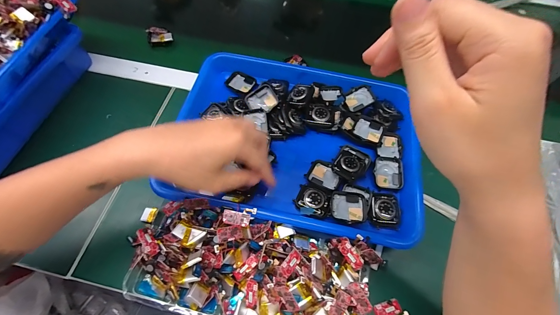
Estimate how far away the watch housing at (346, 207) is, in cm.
30.7
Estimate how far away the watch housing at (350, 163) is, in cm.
33.0
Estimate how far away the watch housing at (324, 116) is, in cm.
36.3
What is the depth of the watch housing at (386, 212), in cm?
31.2
